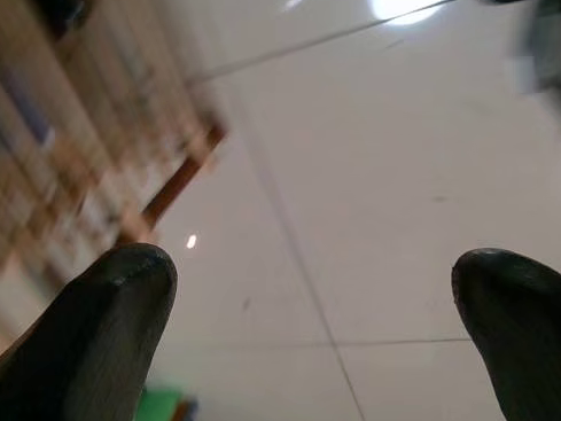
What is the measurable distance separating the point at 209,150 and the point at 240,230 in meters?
0.169

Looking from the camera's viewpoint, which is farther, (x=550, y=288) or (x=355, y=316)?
(x=355, y=316)

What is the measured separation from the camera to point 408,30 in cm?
63.9

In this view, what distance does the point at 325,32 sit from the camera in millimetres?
675

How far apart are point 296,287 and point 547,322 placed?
852 mm

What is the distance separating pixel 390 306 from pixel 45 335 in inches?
34.34

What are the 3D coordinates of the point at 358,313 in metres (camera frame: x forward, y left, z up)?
(0.913, -0.153, -0.203)

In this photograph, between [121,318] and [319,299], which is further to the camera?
[319,299]

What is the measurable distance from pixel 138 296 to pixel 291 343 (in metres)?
0.968

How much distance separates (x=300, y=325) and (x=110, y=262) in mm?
920

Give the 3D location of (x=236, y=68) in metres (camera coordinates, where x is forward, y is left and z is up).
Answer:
(0.730, 0.068, 0.221)

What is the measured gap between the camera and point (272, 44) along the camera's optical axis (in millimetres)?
703

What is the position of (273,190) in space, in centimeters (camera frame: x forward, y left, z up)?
(82.3, 1.2, 3.4)

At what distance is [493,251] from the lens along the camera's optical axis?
9.3 centimetres

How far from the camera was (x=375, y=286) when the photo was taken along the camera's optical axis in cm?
86.8

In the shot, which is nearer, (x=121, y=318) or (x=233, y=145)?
(x=121, y=318)

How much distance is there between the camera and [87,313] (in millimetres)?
69

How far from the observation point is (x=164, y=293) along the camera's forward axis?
0.313ft

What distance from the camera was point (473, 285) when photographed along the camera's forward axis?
0.306ft

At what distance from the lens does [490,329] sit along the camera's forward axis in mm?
89

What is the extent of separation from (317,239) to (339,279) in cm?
9.4
